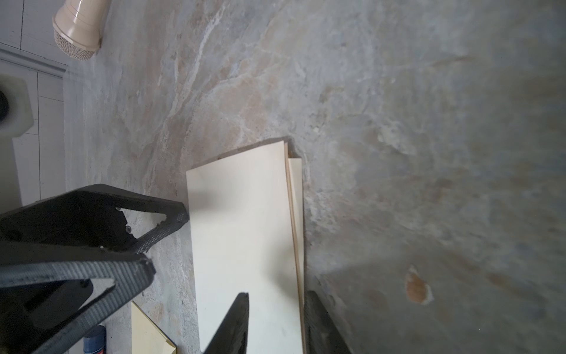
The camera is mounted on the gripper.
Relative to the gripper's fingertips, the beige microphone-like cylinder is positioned 10 in to the left, 6 in up and 11 in forward.
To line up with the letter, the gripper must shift left.
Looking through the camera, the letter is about 5 in away.
